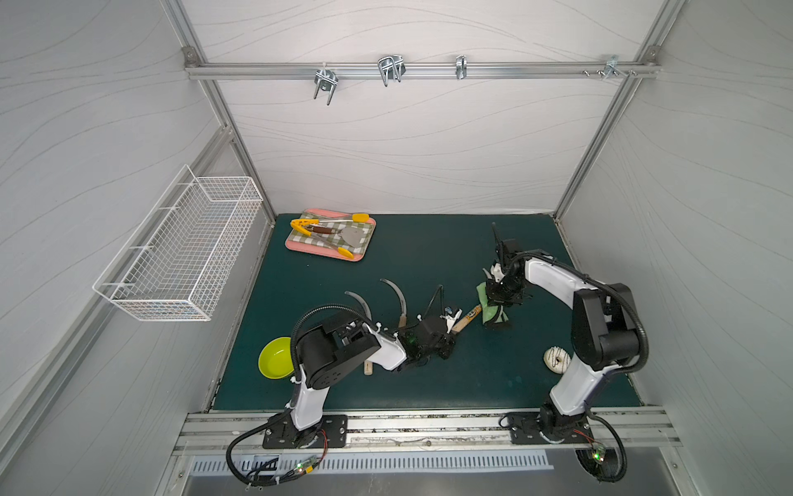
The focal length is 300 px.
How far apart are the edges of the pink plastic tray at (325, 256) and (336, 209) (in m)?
0.223
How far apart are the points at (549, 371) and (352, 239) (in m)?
0.767
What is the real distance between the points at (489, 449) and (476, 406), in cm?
9.4
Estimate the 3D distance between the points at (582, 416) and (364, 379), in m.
0.523
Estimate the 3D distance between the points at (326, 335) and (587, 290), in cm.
45.9
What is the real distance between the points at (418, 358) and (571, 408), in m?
0.332
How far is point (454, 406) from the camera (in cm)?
79.3
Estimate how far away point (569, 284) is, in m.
0.564
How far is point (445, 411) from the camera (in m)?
0.790
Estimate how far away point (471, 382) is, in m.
0.825
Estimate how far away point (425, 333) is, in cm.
71.2
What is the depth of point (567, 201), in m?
1.201
